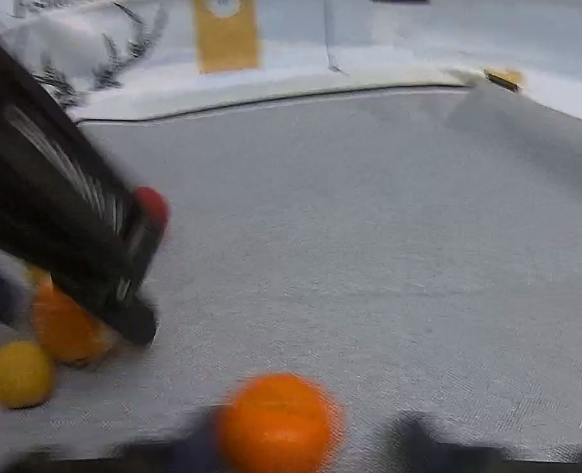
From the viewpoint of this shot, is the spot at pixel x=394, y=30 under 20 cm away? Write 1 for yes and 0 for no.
0

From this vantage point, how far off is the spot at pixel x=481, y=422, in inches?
about 5.9 in

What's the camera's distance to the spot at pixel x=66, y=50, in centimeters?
about 43.6 cm

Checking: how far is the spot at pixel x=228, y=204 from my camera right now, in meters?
about 0.268 m

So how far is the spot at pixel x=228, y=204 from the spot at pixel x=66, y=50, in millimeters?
about 314 mm

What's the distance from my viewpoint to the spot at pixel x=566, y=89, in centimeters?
about 41.9 cm

